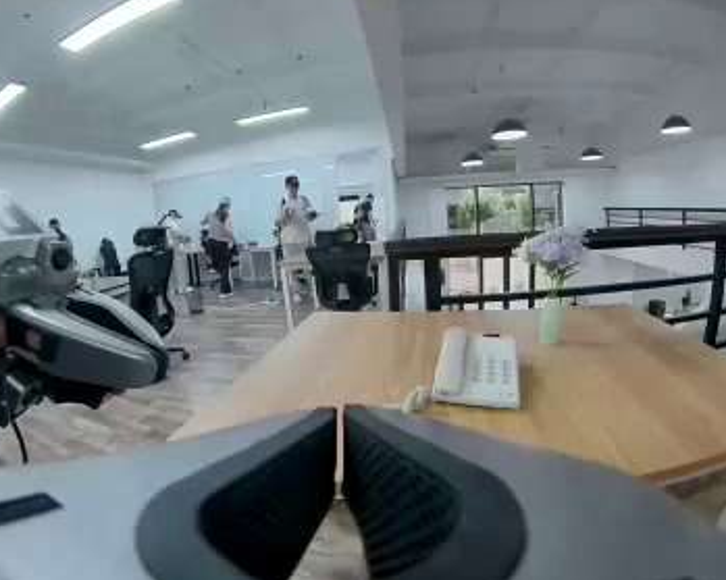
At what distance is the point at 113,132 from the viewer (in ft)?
14.113

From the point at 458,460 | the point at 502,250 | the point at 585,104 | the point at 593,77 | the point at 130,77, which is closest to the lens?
the point at 458,460

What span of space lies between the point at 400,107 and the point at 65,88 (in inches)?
186.11

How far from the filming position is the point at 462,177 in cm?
566.1

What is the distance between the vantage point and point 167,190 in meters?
5.290

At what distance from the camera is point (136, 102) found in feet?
12.512

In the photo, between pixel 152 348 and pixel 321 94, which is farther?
pixel 321 94

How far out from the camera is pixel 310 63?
376.7cm

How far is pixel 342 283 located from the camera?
264.9 centimetres

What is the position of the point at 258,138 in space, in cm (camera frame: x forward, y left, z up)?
(512.8, 189.4, 276.5)

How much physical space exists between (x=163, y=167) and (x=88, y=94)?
7.275ft

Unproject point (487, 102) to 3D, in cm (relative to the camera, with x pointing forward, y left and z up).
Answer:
(483.0, -228.2, 325.8)

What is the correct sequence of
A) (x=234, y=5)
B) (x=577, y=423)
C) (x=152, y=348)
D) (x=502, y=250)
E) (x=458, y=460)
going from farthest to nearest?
(x=234, y=5)
(x=502, y=250)
(x=577, y=423)
(x=152, y=348)
(x=458, y=460)

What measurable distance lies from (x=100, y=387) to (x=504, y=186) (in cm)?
659.9

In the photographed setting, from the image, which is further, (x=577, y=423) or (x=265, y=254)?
(x=265, y=254)

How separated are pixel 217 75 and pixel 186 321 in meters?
3.566

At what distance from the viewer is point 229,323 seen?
361.6cm

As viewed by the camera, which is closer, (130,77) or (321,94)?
(130,77)

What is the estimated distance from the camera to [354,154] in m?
5.263

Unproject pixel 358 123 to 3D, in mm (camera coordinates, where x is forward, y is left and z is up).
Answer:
(5048, 42, 2917)

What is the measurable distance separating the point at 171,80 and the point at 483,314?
5.100m

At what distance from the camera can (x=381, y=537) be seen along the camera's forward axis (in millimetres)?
83

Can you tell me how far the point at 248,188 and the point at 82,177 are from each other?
296.6 centimetres
